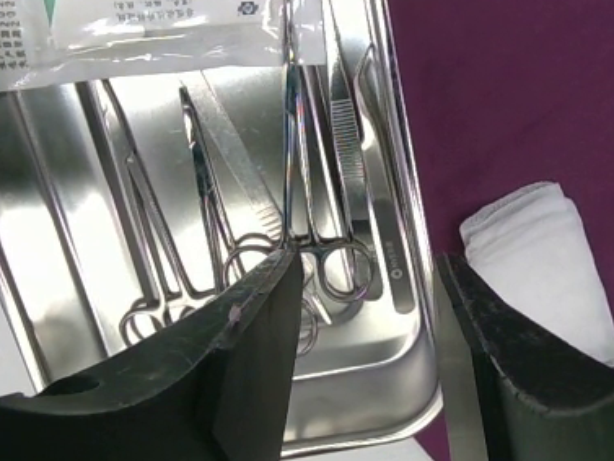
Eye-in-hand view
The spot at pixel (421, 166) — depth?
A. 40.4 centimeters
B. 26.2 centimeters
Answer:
B
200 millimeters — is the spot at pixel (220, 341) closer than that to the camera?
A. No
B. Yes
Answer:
B
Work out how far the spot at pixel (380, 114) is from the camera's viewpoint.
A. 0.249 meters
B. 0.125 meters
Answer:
A
